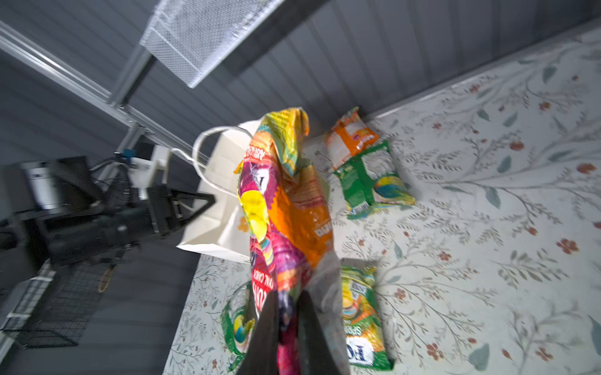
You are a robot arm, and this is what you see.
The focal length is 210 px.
Input: How far apart are the surface at (184, 13) and the surface at (165, 235) in real space, point to point? (in millimetres) Reply in plain English.
Output: The distance from the surface at (184, 13) to the surface at (165, 235) is 326 mm.
Input: How far apart are the surface at (117, 277) and the surface at (521, 158) in real space, point to point? (in millimetres) Reply in plain English.
Output: The distance from the surface at (117, 277) to the surface at (521, 158) is 986 mm.
Input: How far apart are the surface at (107, 175) and the surface at (43, 52) in real space, point to point? (in millimetres) Reply in plain English.
Output: The distance from the surface at (107, 175) to the surface at (43, 52) is 346 mm.
Input: At what distance from the camera does the surface at (117, 277) appear? (in millimetres) Reply in plain English.
Output: Measured from the camera, the surface at (117, 277) is 640 mm away.
Input: depth check: the surface at (521, 158) vs the surface at (107, 175), which is farther
Reply in plain English.
Output: As for the surface at (521, 158) and the surface at (107, 175), the farther away is the surface at (107, 175).
